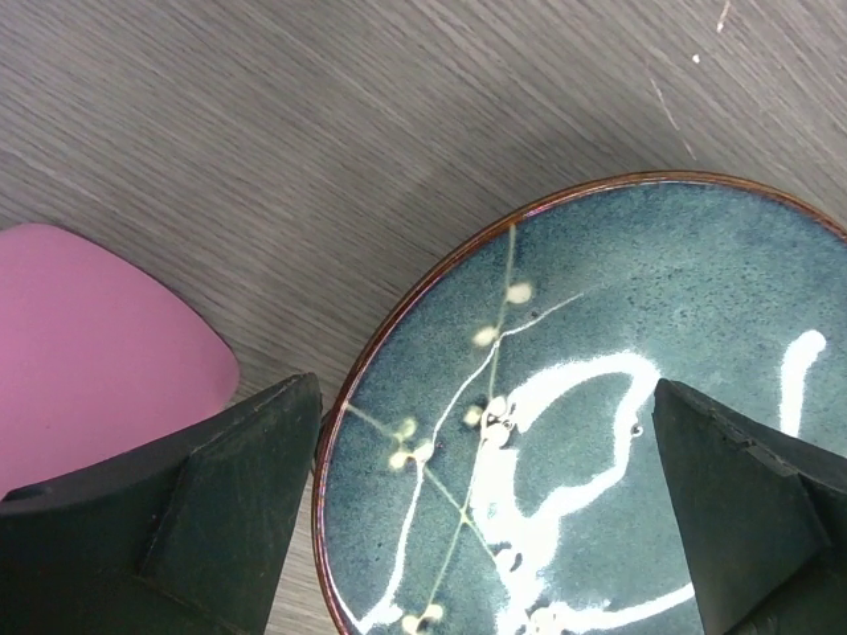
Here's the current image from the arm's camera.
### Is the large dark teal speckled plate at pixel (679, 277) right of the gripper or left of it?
right

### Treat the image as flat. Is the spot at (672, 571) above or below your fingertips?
below

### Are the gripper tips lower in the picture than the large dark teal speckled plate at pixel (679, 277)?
yes

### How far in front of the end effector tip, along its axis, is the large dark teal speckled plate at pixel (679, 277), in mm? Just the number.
45

